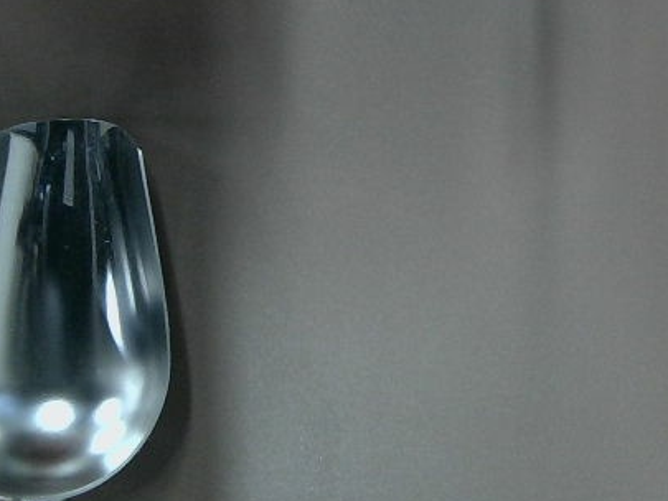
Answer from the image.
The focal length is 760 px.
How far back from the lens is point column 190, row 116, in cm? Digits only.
32.4
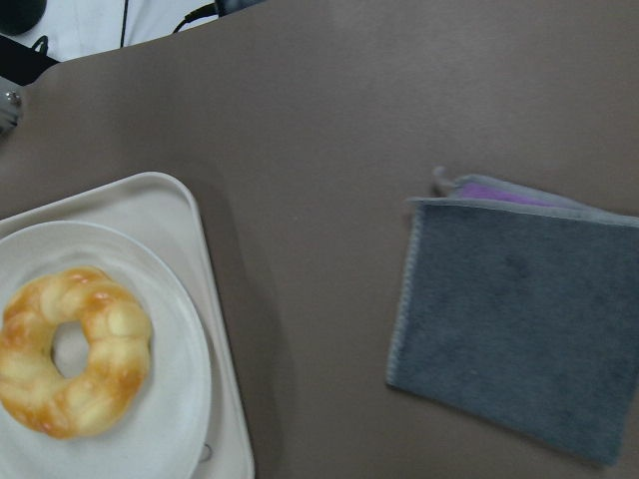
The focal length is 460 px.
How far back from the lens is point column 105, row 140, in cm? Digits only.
32.1
